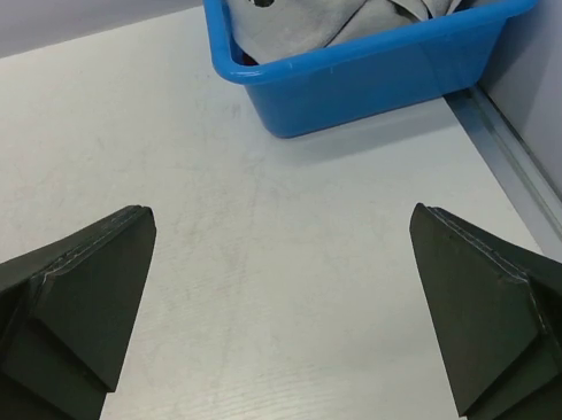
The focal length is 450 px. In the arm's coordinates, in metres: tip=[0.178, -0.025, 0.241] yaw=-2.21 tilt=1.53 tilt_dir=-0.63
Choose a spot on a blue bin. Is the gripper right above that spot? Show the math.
Blue bin: pixel (332, 85)
Where the gripper would land: (327, 374)
Offset right in the picture ≈ 0.024 m
Offset up in the picture ≈ 0.237 m
Picture right, in the arm's axes = (cos(yaw), sin(yaw)) = (cos(-2.21), sin(-2.21)) = (-0.597, -0.803)
Picture up, in the arm's axes = (-sin(yaw), cos(yaw)) = (0.803, -0.597)
Move = offset right × picture right + offset up × picture up = 0.024 × (-0.597, -0.803) + 0.237 × (0.803, -0.597) = (0.176, -0.161) m
New position = tip + move = (0.178, -0.025) + (0.176, -0.161) = (0.354, -0.186) m
Length of the move = √(0.176² + (-0.161)²) = 0.239 m
Lined up (within 0.02 m)? 0.239 ≥ 0.02, so no
